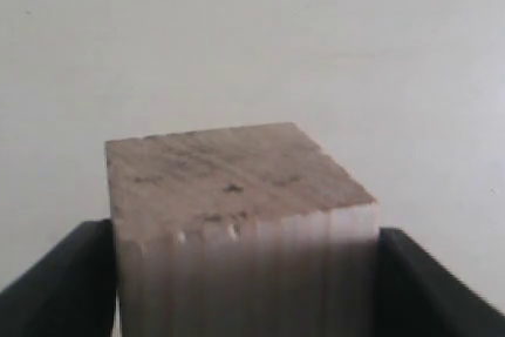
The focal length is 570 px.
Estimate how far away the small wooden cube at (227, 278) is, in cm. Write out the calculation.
Actual size ≈ 4.9 cm
Edge pixels: (120, 288), (373, 266)
Apparent size = sqrt((373 - 120)^2 + (288 - 266)^2) = 254 px
Depth = focal length * actual size / apparent size = 570 * 4.9 / 254 = 11.0 cm
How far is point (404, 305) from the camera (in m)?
0.097
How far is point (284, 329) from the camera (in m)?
0.113
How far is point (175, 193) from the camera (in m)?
0.116
